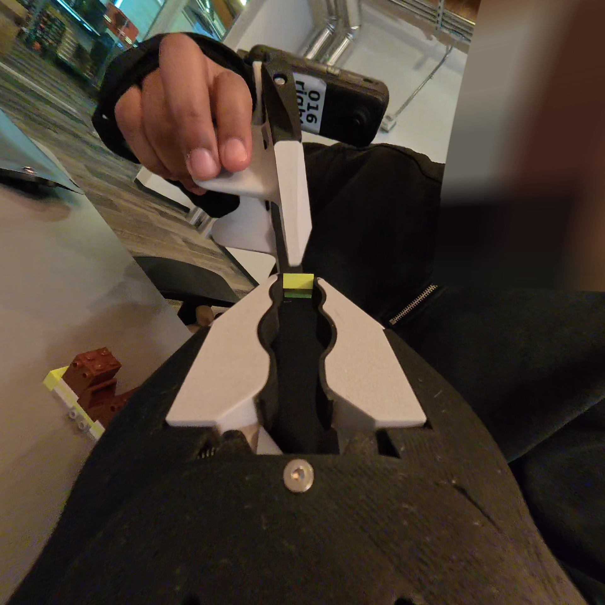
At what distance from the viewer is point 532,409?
0.717 feet

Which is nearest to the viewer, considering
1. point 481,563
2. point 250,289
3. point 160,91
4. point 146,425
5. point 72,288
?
point 481,563

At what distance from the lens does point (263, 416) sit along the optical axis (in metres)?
0.071

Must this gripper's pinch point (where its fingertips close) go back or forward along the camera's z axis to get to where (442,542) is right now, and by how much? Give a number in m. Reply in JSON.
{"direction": "back", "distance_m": 0.111}

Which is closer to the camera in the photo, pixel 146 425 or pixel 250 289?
pixel 146 425

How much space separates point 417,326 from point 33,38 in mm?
6329

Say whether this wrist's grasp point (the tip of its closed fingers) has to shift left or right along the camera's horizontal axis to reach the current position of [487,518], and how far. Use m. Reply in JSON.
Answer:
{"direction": "right", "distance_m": 0.035}

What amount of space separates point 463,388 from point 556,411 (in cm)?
6.6

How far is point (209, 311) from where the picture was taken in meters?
0.406

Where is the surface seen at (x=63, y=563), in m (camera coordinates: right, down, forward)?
(-0.040, 0.044, 0.043)

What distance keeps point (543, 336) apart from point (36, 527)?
0.356 metres

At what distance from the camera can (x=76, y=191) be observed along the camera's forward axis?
29.8 cm

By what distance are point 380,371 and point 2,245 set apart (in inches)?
11.35

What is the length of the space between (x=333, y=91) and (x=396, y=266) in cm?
17.7

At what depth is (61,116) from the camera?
2626mm

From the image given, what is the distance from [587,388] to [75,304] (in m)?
0.417

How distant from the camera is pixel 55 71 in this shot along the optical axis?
3.700 m

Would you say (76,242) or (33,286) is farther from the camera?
(76,242)

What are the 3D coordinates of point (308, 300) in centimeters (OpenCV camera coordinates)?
(0.7, -0.3, 31.3)

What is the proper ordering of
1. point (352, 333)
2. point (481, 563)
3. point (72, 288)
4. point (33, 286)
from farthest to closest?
point (72, 288) → point (33, 286) → point (352, 333) → point (481, 563)

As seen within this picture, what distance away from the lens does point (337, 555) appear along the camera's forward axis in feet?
0.133

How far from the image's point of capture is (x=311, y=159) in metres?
0.366

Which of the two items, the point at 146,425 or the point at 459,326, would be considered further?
the point at 459,326

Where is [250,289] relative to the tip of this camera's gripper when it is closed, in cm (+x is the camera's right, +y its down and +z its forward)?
(-56.1, -12.6, 257.9)

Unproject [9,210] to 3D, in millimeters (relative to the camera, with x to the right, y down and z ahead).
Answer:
(-263, -83, 229)

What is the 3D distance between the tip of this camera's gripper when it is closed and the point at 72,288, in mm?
201

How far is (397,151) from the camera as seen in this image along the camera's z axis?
1.066 feet
